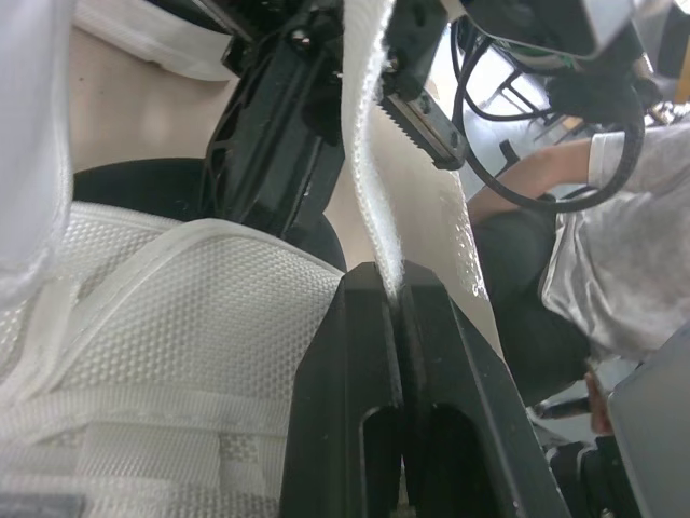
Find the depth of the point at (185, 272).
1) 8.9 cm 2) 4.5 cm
1
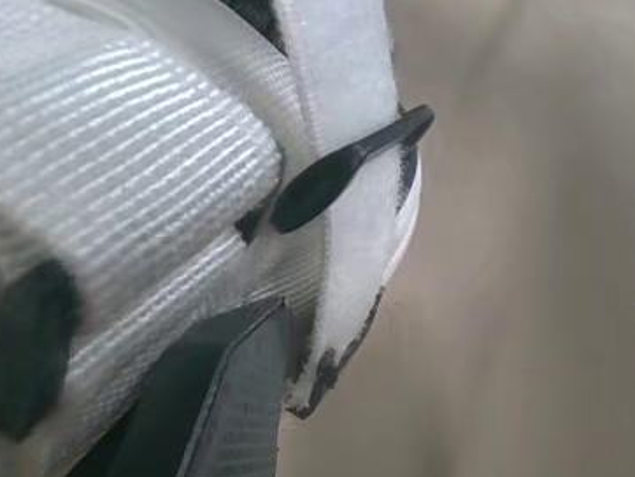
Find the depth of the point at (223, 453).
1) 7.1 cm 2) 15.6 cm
1
